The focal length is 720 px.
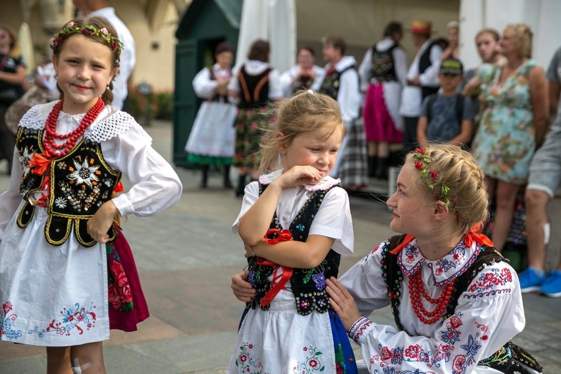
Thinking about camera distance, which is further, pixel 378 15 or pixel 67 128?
pixel 378 15

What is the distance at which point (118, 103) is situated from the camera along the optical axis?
482 cm

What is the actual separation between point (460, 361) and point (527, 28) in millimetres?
3730

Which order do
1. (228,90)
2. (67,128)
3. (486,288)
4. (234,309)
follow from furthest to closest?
(228,90)
(234,309)
(67,128)
(486,288)

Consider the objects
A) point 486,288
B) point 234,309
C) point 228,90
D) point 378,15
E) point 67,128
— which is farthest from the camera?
point 378,15

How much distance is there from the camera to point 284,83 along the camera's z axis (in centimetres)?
877

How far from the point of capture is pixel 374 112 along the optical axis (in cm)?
948

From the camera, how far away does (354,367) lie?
94.4 inches

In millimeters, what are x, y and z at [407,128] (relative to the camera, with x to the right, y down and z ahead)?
(1565, -728, 8836)

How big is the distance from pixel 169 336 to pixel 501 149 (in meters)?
3.00

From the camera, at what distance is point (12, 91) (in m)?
9.85

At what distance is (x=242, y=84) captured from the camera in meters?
8.49

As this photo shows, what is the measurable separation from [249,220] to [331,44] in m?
5.98

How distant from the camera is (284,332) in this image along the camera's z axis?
7.56ft

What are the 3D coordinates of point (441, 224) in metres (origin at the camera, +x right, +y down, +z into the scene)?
(0.51, 0.12, 2.28)

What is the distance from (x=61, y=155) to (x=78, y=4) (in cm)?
266

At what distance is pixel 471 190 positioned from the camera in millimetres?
2242

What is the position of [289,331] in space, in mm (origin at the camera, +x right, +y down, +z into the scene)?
(28, 462, 2289)

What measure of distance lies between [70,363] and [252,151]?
5.79 meters

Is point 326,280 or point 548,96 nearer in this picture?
point 326,280

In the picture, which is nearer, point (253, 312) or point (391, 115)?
point (253, 312)

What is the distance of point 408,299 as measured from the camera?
2.43m

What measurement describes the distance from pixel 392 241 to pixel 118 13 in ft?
90.1
